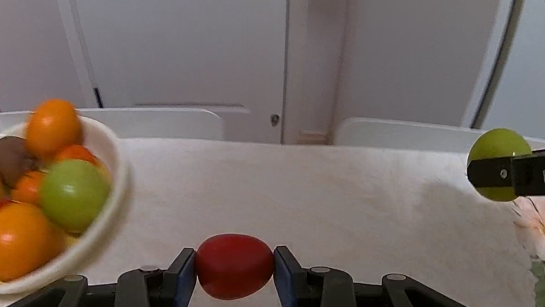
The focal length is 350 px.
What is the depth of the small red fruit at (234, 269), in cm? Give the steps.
Actual span ≈ 2.8 cm
Edges: (234, 233), (234, 299)
Apparent span = 299 - 233 = 66 px
Depth = focal length * actual span / apparent span = 350 * 2.8 / 66 = 14.8 cm
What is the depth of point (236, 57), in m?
1.186
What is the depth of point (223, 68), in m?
1.222
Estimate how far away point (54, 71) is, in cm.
110.9
